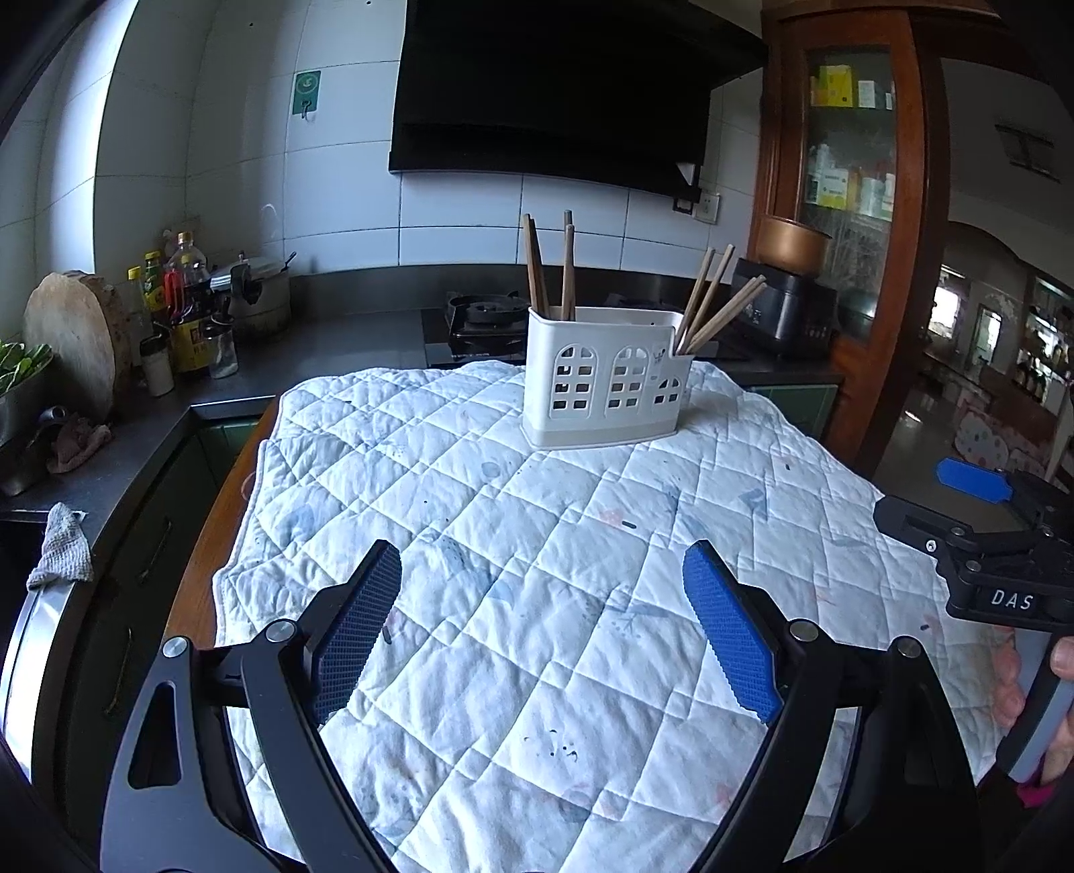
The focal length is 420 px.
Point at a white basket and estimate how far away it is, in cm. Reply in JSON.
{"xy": [605, 380], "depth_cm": 42.8}
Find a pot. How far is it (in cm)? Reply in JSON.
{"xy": [789, 246], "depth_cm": 88.7}
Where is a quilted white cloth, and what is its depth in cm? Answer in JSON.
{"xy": [546, 714], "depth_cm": 19.9}
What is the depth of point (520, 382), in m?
0.601
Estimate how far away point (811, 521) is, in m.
0.368
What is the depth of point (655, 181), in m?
1.015
